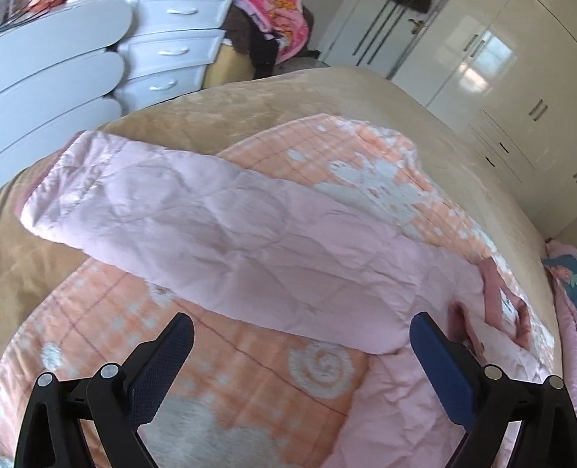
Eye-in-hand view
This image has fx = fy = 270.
The depth gap between the spot at 507,159 and the farther spot at 383,34 is 34.2 centimeters.
The depth gap between the spot at 161,237 and the farther spot at 327,156 is 21.7 centimeters.
The depth gap between the spot at 468,228 and the farther spot at 376,24 is 157.1 centimeters.
The camera is separated from the spot at 277,200 by 30.1 centimeters.
